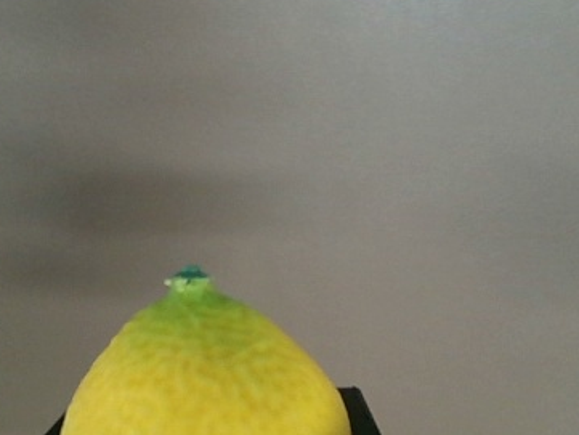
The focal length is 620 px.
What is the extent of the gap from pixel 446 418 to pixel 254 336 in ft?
1.043

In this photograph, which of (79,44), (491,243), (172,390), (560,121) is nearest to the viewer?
(172,390)

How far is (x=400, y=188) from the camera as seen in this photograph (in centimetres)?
34.3

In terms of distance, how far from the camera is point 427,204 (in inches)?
13.69

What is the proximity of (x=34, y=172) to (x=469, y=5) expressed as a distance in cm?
24.3

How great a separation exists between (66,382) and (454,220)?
0.252 metres

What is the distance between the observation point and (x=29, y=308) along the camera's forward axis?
36.0 cm

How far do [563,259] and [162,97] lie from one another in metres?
0.244

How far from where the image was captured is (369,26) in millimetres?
310

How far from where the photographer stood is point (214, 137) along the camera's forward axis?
12.88 inches

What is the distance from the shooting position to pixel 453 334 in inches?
14.97

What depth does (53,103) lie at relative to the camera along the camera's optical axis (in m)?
0.316

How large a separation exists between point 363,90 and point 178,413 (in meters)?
0.244

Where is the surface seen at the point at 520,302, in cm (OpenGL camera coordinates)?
(13.6, -5.0, -37.4)

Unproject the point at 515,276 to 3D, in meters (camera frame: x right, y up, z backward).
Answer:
(0.131, -0.034, -0.367)

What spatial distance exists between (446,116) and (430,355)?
14.8cm

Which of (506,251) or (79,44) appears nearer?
(79,44)

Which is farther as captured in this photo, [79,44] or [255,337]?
[79,44]

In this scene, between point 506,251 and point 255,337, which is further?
point 506,251

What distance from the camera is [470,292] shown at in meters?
0.370

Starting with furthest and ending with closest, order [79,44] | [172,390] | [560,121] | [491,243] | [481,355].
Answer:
[481,355] > [491,243] > [560,121] > [79,44] > [172,390]

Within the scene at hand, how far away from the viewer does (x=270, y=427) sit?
10.8 centimetres

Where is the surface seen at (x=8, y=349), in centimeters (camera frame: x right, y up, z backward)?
(-16.9, -7.9, -37.0)
